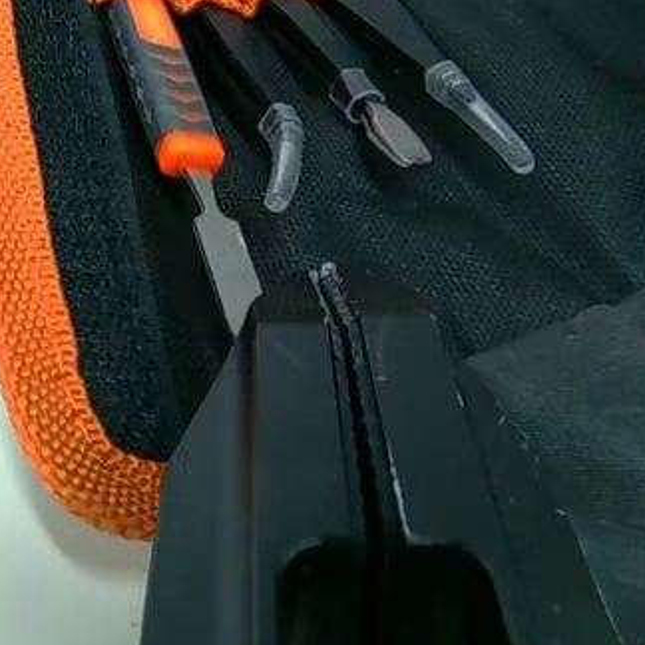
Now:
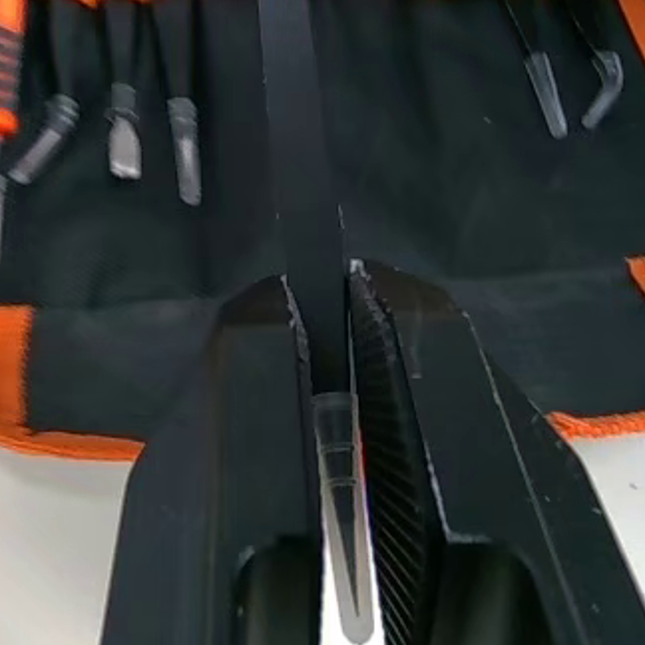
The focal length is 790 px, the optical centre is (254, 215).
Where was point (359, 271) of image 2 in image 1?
on the gripper
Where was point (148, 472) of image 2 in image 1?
on the gripper
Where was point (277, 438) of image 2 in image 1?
on the gripper
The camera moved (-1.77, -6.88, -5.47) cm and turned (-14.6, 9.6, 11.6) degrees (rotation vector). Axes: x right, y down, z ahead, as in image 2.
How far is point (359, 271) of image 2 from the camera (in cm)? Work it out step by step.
Same point in image 1: it moves with the camera, so can't triangulate
Depth ≈ 9.4 cm
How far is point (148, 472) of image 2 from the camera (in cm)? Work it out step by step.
Same point in image 1: it moves with the camera, so can't triangulate
Depth ≈ 6.4 cm
